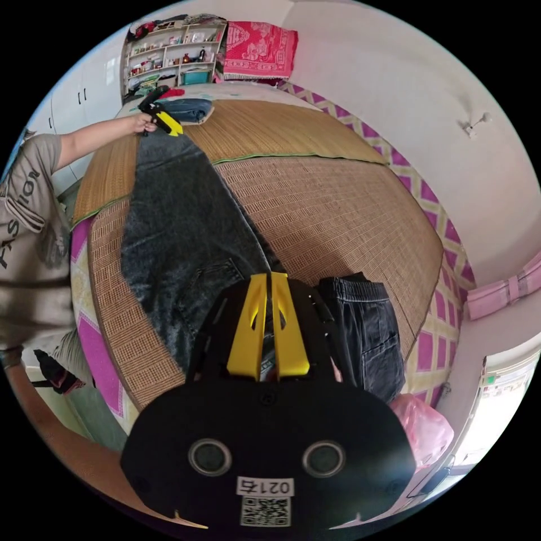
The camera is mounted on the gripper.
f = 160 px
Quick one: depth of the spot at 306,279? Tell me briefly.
The spot at 306,279 appears at a camera distance of 445 mm.
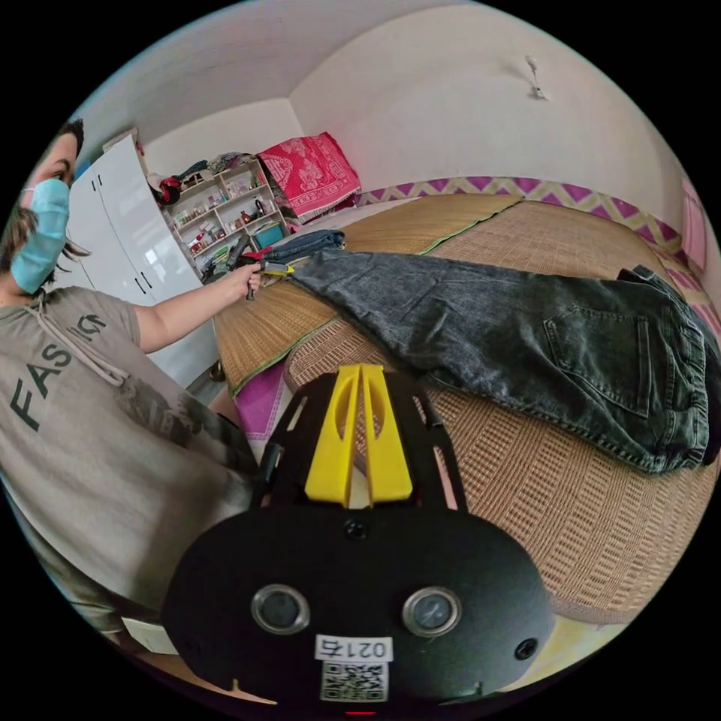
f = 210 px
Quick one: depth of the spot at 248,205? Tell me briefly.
The spot at 248,205 appears at a camera distance of 2194 mm.
